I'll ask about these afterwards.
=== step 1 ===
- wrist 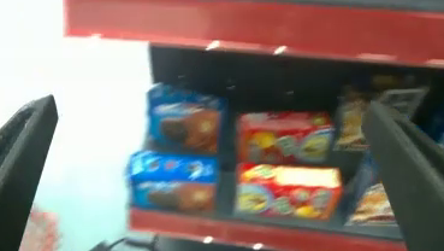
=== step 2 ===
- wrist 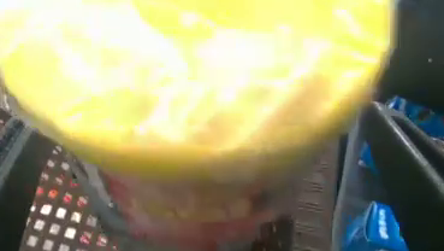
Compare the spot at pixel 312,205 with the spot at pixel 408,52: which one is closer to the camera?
The spot at pixel 312,205
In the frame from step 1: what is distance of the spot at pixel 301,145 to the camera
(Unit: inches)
Roughly 26.3in
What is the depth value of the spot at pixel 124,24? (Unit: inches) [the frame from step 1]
Roughly 13.4in
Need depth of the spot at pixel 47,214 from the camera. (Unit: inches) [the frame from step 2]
Roughly 10.5in
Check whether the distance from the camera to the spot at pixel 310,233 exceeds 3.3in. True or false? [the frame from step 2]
True
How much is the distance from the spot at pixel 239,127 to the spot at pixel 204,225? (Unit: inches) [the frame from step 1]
Roughly 6.6in
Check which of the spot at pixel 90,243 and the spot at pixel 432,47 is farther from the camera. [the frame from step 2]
The spot at pixel 432,47
